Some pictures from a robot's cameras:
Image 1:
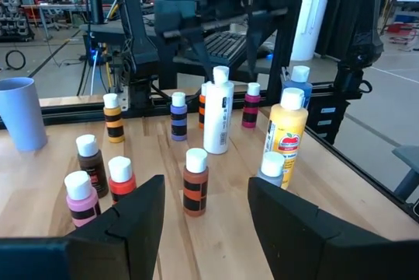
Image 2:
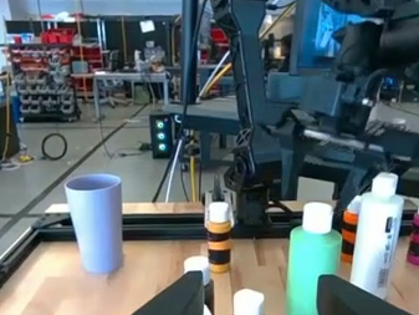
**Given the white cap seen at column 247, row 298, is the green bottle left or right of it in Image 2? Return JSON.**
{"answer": "right"}

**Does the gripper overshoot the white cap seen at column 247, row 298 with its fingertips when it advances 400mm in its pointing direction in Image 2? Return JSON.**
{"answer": true}

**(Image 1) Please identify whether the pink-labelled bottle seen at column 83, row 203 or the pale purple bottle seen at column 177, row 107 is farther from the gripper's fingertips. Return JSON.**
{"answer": "pale purple bottle"}

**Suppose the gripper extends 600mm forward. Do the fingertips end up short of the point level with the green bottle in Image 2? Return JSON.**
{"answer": false}

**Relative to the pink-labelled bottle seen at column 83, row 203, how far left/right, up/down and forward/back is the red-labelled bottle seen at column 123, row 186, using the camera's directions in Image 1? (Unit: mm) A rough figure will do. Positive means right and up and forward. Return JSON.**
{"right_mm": 38, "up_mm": 15, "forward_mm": 26}

